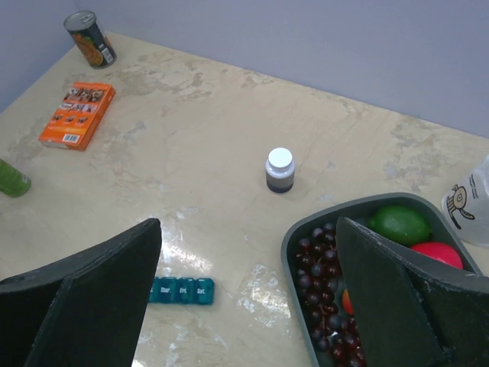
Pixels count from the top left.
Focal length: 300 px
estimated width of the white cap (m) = 0.038
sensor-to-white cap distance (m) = 0.492
